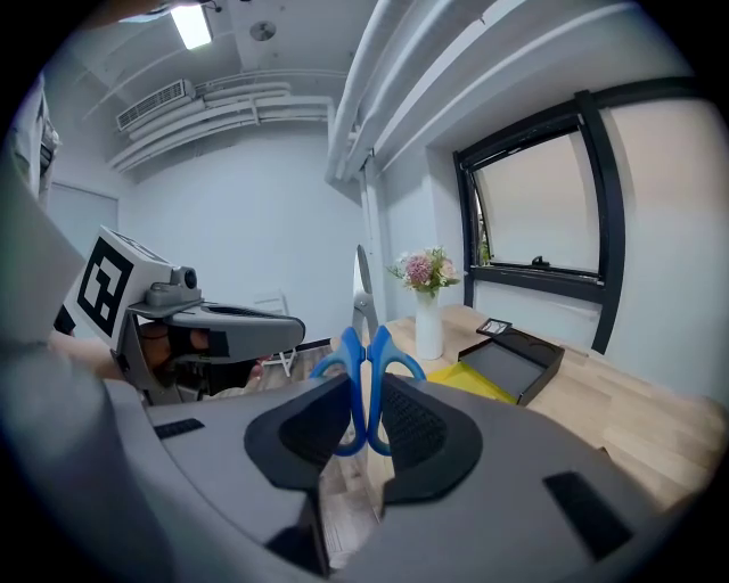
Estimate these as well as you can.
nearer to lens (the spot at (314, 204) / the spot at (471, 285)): the spot at (471, 285)
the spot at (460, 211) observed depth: 1.10m
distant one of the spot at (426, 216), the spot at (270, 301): the spot at (270, 301)
